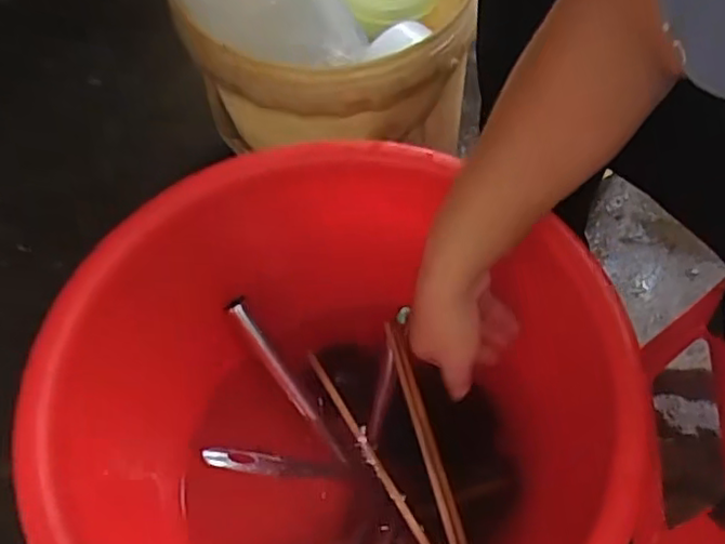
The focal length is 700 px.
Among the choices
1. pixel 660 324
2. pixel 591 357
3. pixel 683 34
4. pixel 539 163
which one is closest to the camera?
pixel 683 34

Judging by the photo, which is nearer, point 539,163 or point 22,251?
point 539,163

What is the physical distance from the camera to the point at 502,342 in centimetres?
59.4

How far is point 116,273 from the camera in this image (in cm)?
50.7

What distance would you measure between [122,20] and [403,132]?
0.595 m

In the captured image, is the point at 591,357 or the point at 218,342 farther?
the point at 218,342

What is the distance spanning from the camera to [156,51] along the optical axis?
1.109 meters

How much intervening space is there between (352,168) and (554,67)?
19.7 cm

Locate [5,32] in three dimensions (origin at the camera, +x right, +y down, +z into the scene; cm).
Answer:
(-50.8, -34.9, 116.5)

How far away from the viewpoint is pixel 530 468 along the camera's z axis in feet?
1.989

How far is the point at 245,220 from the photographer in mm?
573

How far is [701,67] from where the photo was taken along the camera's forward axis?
1.020 feet

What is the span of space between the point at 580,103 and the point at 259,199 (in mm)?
263

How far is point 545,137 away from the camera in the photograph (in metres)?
0.417

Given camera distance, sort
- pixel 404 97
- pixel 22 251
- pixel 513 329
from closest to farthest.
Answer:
pixel 513 329 < pixel 404 97 < pixel 22 251

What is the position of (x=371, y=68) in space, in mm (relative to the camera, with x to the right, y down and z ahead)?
(13, -176, 623)

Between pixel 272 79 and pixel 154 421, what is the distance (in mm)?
302

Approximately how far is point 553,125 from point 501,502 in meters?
0.382

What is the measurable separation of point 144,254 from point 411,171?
0.643 ft

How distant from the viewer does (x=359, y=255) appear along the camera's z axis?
624 millimetres

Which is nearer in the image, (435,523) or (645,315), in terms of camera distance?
(435,523)

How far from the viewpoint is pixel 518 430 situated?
2.082 feet

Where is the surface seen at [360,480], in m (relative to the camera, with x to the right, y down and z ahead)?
(0.003, 0.196, 0.656)
